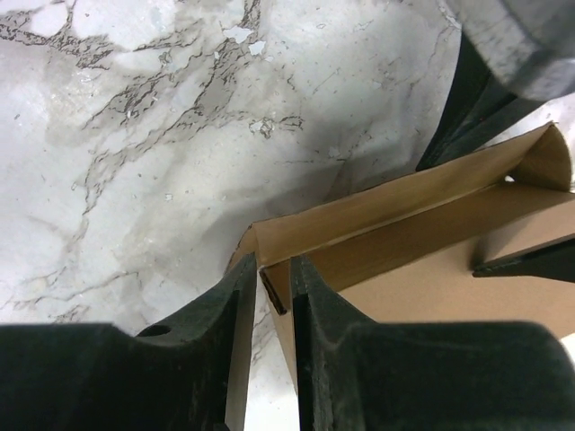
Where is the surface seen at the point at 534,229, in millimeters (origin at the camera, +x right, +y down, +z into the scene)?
(130, 6, 185)

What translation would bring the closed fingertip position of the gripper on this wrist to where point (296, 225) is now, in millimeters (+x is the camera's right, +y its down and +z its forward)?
(10, -14, 29)

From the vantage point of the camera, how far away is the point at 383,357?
32 millimetres

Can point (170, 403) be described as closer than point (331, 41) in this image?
Yes

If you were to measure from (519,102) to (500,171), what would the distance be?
74 mm

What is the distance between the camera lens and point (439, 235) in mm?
185

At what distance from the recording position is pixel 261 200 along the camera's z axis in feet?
0.645

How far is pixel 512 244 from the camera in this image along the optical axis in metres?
0.183

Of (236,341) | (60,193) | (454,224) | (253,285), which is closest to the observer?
(236,341)

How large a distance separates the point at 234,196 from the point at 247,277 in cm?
8.3

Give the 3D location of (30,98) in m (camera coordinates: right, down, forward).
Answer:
(-0.116, -0.053, 0.156)

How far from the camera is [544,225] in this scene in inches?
7.33

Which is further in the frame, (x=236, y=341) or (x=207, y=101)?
(x=207, y=101)

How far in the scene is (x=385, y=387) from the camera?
31mm

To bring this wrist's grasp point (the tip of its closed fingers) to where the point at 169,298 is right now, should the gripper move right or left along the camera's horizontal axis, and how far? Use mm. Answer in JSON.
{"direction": "left", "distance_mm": 60}

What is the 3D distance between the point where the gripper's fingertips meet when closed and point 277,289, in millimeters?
31

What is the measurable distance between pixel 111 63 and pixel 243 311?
133mm

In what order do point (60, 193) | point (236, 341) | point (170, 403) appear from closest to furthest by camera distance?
point (170, 403)
point (236, 341)
point (60, 193)

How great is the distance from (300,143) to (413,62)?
0.262ft

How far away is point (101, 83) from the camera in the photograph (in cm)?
16.2

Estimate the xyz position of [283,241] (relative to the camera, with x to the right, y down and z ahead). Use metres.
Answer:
(-0.003, 0.013, 0.184)

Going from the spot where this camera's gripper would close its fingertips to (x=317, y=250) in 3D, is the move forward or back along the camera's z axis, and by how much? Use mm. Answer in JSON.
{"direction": "forward", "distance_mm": 47}

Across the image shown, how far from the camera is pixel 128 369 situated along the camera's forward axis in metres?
0.038

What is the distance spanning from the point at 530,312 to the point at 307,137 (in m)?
0.160

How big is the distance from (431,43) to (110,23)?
166 millimetres

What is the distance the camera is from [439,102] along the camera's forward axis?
0.688 feet
